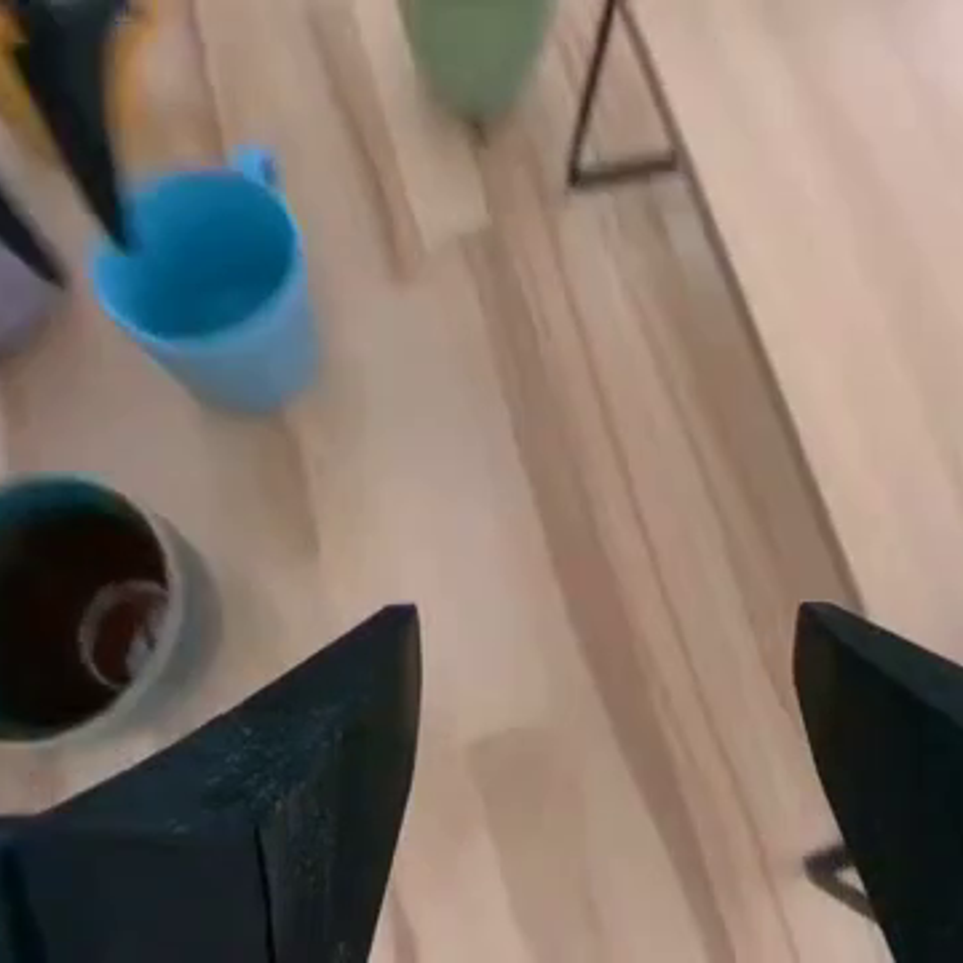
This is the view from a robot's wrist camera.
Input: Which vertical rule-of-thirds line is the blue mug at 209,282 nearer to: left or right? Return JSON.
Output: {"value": "left"}
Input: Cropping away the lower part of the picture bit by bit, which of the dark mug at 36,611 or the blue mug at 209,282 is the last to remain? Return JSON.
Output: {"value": "the blue mug"}
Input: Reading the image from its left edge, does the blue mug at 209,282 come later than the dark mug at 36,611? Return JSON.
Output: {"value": "yes"}
